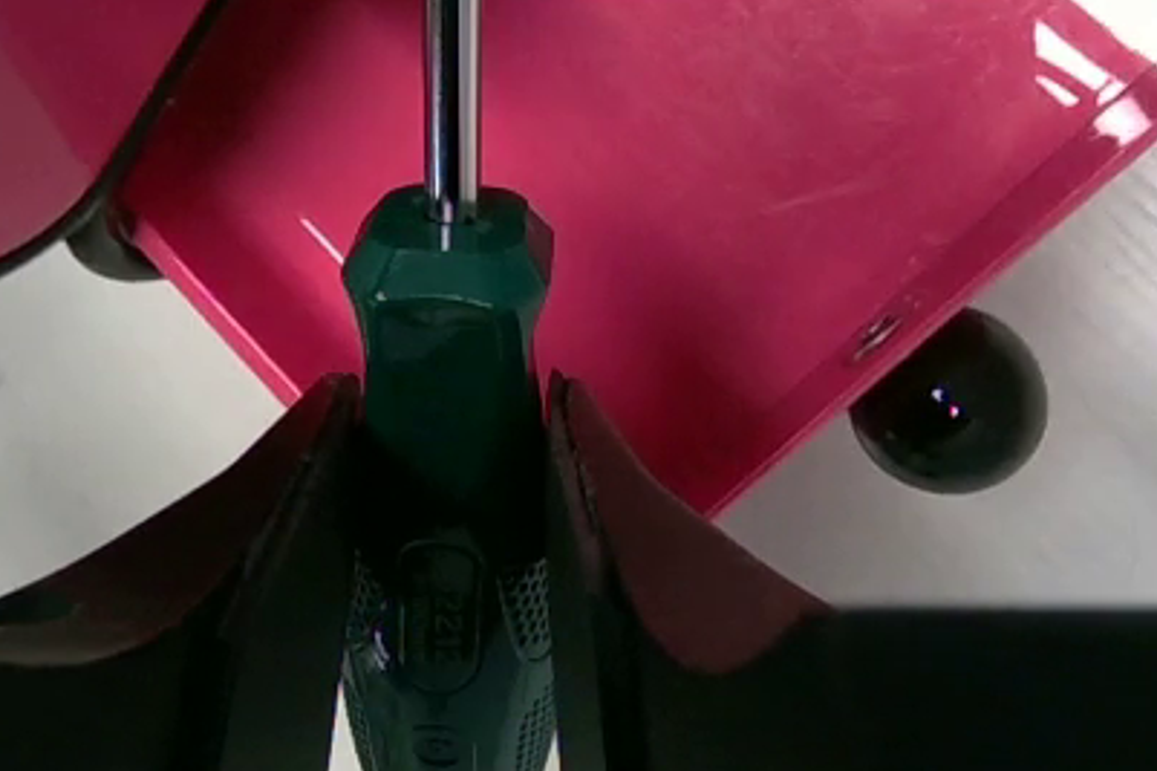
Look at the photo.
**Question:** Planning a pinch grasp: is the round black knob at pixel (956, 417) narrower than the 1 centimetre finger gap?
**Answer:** no

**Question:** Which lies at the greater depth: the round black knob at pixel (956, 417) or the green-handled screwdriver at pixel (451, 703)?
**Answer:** the round black knob

